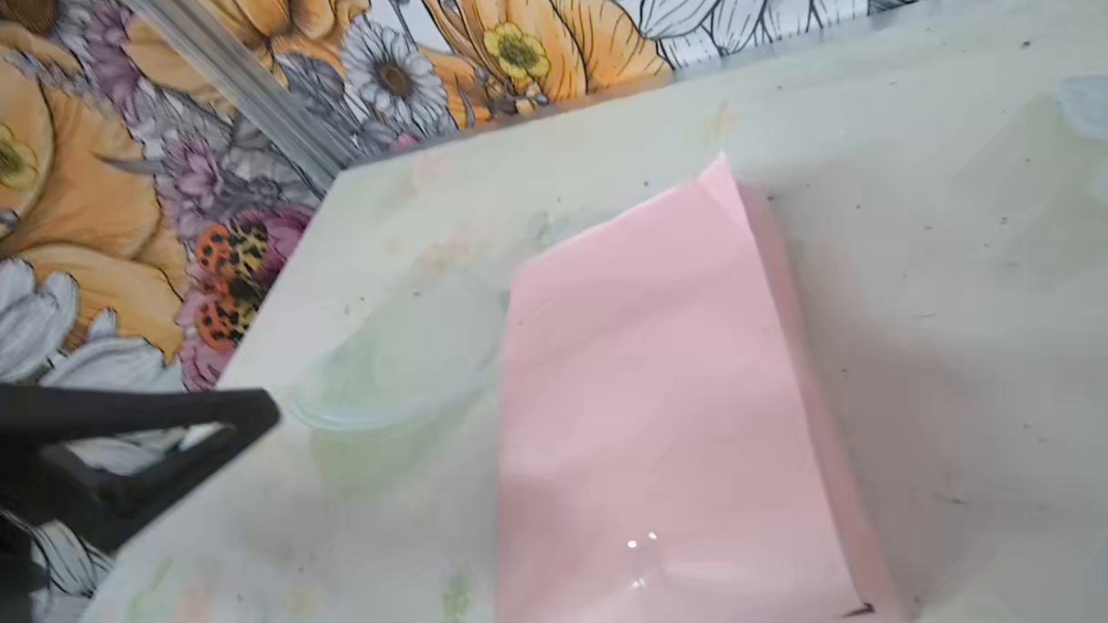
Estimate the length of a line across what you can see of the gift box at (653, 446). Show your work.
Physical size ~ 13.7 cm
Edges: (500, 495), (821, 393)
Apparent size = sqrt((821 - 500)**2 + (495 - 393)**2) = 337 px
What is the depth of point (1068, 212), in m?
0.279
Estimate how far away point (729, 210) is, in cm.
27.9
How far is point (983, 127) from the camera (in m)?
0.323
